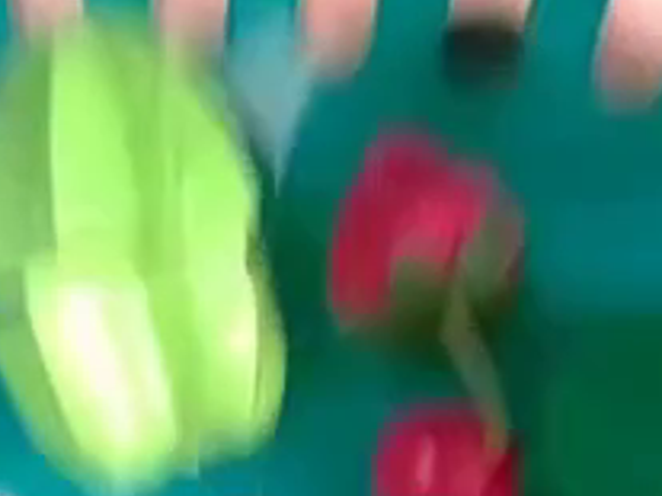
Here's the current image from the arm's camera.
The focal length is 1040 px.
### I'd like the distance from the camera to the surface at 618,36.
~18.2 centimetres.

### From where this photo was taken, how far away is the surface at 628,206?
~18.7 centimetres.

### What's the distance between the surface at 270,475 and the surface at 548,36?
~9.0 centimetres.

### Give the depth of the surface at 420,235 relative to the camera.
~16.0 centimetres.

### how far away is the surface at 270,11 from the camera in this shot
~18.6 centimetres.

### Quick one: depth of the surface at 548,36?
~18.3 centimetres.

